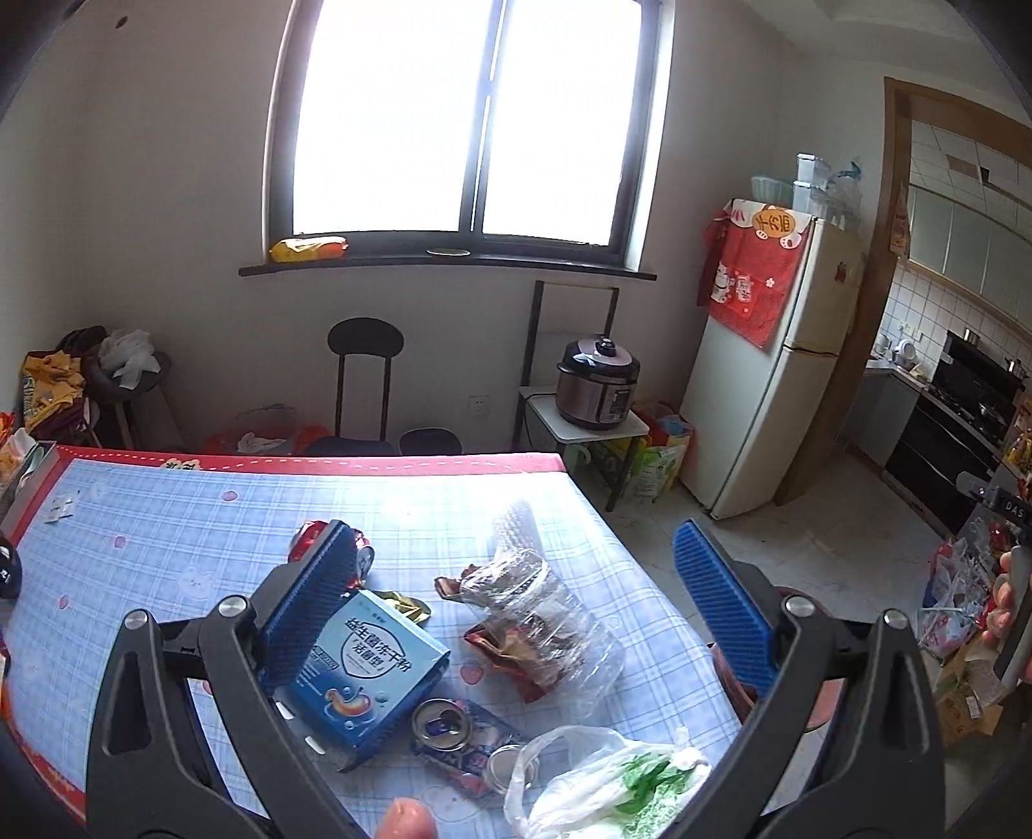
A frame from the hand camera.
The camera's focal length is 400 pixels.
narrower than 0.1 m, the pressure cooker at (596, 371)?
No.
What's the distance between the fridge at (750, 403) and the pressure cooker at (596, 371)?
Approx. 0.70 m.
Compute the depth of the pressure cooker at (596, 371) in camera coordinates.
Approx. 1.25 m.
